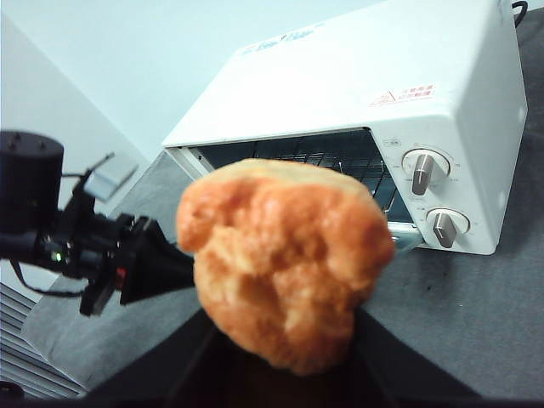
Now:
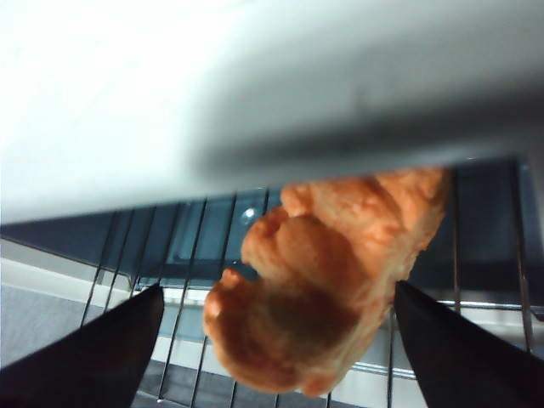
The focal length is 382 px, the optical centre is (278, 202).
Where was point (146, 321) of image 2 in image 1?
on the gripper
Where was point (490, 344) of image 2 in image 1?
on the gripper
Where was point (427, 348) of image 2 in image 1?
on the gripper
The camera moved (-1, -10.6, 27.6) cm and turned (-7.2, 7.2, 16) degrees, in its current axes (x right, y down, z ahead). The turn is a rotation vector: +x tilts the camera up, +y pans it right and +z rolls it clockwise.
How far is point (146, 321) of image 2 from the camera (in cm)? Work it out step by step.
Same point in image 1: it moves with the camera, so can't triangulate
Depth by eye ≈ 10.9 cm
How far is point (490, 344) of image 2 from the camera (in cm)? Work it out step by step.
Same point in image 1: it moves with the camera, so can't triangulate
Depth by eye ≈ 8.2 cm
